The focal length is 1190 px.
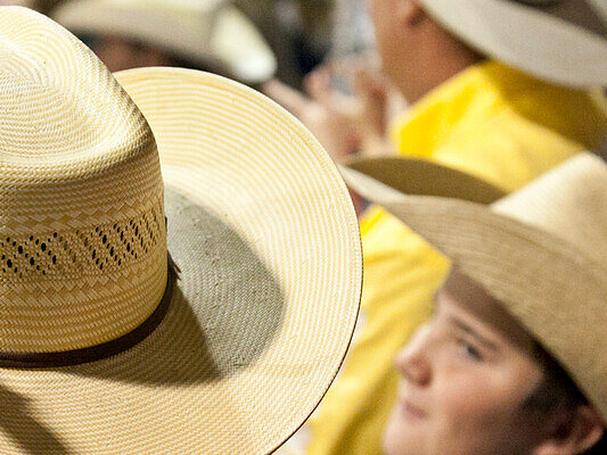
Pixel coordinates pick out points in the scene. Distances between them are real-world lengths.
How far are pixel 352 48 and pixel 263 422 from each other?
4233 millimetres

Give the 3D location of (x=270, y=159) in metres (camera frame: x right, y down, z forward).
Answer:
(-0.03, -0.07, 1.15)

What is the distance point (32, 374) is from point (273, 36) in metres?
3.14

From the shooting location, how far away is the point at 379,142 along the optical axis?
8.06 ft

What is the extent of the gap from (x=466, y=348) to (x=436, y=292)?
9 centimetres

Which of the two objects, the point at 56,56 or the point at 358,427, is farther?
the point at 358,427

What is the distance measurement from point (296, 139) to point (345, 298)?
17 cm

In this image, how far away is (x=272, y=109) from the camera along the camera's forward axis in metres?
1.14

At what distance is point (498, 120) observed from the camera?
2.19 meters

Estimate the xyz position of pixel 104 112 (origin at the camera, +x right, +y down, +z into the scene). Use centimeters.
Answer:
(-17, -10, 100)

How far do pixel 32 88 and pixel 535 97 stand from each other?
1.41 metres

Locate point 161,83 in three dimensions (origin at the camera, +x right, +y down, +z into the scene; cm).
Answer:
(-15, -15, 122)

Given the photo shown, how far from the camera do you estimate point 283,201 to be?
1132 millimetres

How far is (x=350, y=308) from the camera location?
41.2 inches

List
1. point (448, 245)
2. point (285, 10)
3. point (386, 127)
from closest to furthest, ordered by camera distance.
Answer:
point (448, 245) < point (386, 127) < point (285, 10)

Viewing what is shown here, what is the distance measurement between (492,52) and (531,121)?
15cm

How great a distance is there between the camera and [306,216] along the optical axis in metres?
1.11

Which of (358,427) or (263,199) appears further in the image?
(358,427)

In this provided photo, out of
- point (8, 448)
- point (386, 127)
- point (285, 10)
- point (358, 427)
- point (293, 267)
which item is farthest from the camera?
point (285, 10)

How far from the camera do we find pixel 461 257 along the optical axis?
1391 mm

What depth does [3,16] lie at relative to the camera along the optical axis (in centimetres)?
111

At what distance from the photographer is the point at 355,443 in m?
1.74

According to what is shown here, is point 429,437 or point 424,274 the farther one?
point 424,274
